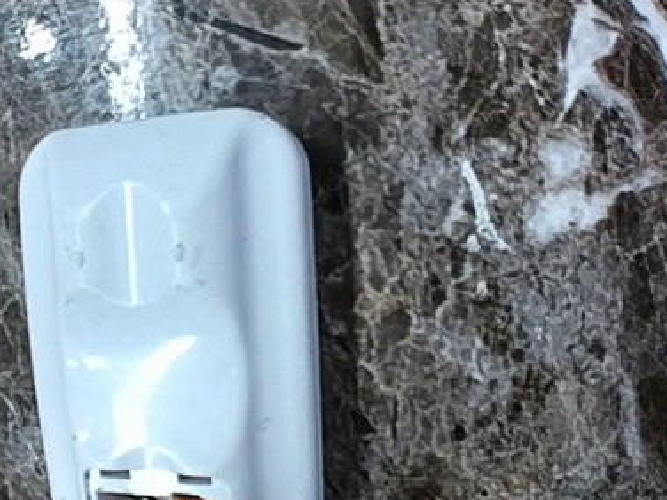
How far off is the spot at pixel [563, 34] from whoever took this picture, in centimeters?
9.8 cm

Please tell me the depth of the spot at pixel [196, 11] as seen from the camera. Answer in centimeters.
10.3 cm

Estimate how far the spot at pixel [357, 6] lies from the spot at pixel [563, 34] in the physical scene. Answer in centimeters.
3.7 cm

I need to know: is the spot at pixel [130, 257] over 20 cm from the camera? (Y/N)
N

